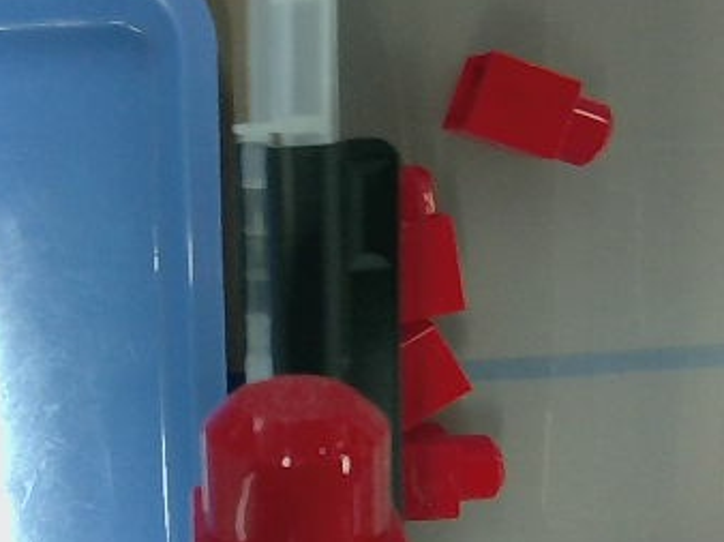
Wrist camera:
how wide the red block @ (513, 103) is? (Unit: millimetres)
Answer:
31 mm
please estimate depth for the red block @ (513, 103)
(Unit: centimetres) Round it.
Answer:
37 cm
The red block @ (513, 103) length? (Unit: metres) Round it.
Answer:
0.06 m
